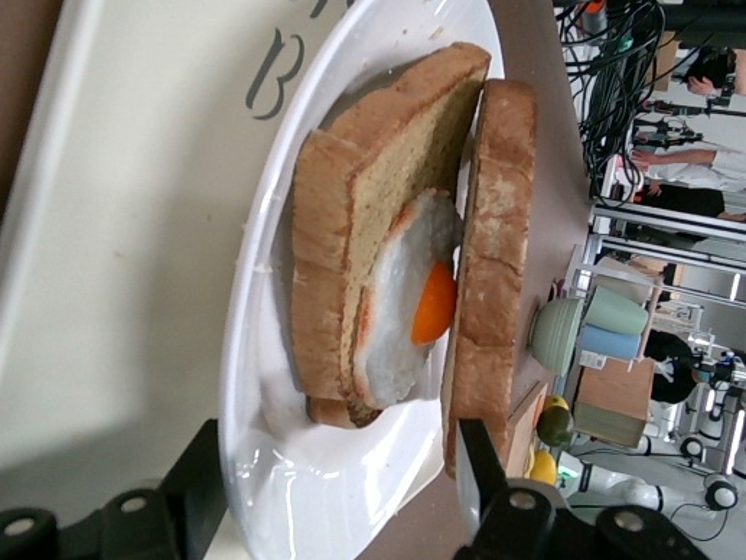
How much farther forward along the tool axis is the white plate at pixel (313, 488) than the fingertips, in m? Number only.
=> 0.040
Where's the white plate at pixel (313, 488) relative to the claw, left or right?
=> left
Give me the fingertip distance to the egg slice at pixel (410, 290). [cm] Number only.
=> 5.6
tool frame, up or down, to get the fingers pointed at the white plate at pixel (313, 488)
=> down
